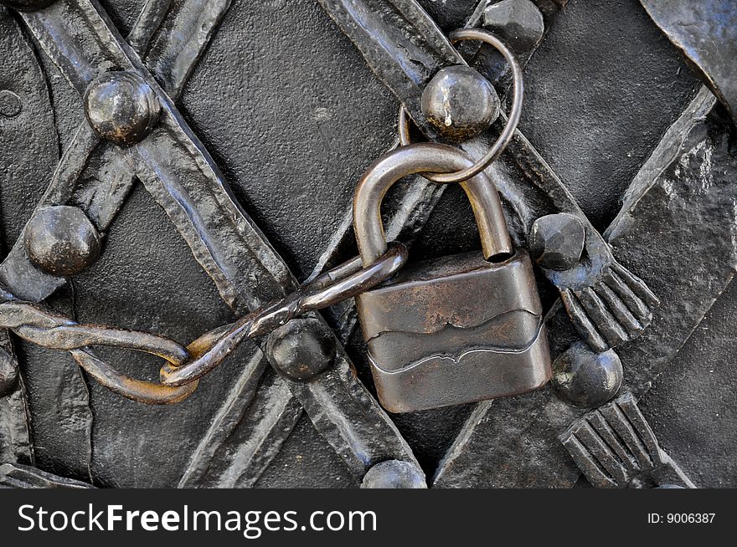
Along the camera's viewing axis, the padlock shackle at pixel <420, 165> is 36 centimeters out.
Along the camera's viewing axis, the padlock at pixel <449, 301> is 36 centimeters out.
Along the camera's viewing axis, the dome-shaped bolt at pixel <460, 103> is 36 centimeters out.
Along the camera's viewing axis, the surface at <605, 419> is 40 centimeters out.
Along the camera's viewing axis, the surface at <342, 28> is 37 centimeters out.
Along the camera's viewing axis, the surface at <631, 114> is 39 centimeters out.
